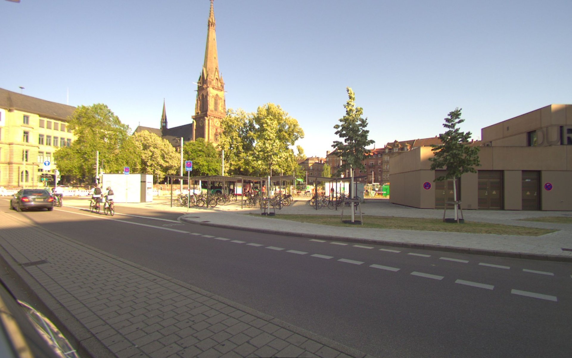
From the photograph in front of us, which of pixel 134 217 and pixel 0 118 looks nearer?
pixel 134 217

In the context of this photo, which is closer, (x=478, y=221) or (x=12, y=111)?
(x=478, y=221)

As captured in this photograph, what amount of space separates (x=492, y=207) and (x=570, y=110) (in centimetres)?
844

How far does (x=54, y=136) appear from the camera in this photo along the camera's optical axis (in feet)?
258

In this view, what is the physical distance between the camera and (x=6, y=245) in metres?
6.79

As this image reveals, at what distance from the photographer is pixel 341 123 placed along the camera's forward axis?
44.0ft

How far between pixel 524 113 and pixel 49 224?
32.3 m

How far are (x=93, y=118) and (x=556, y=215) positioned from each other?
260 feet

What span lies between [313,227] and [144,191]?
2464 cm

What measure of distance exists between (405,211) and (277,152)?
9.82 meters

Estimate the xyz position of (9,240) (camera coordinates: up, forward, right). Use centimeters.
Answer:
(-152, 745, -681)

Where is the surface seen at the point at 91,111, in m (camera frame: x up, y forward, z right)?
(15.09, 69.54, -44.61)

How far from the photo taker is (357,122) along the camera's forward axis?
13491mm

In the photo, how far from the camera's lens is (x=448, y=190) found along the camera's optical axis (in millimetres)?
22165

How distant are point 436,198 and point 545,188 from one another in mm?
7308

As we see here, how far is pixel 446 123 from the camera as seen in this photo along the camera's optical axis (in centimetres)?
1576

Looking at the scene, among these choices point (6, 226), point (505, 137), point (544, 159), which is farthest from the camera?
point (505, 137)

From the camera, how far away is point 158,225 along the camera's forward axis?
12.2m

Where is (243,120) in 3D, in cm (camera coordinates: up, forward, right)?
(1365, 7316, -945)

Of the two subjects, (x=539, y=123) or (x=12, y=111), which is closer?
(x=539, y=123)

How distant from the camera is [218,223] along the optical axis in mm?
12186

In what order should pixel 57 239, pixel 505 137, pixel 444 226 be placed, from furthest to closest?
1. pixel 505 137
2. pixel 444 226
3. pixel 57 239

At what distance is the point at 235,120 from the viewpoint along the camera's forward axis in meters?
72.1
